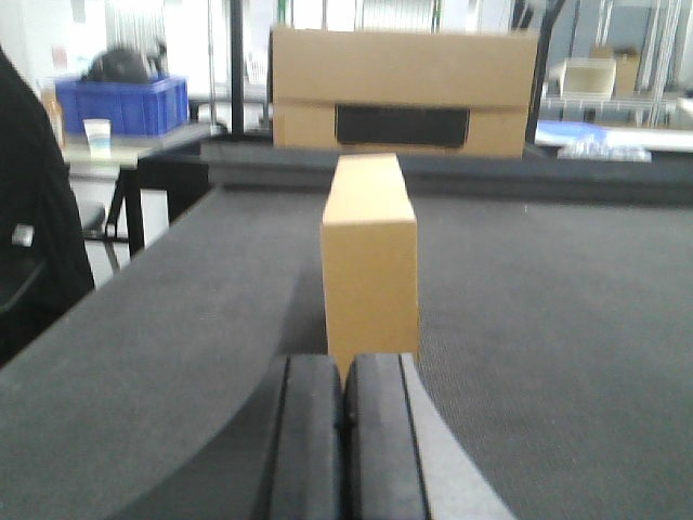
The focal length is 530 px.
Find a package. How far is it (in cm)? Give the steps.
Pixel: (368, 267)
Edge pixels: (322, 269), (416, 267)
Apparent span = √((416 - 322)² + (269 - 267)²) = 94 px
True span ≈ 5.4 cm
Depth = focal length · true span / apparent span = 530 · 5.4 / 94 = 30.4 cm
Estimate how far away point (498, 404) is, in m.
0.385
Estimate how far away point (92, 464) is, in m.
0.323
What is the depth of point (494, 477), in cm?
31.8
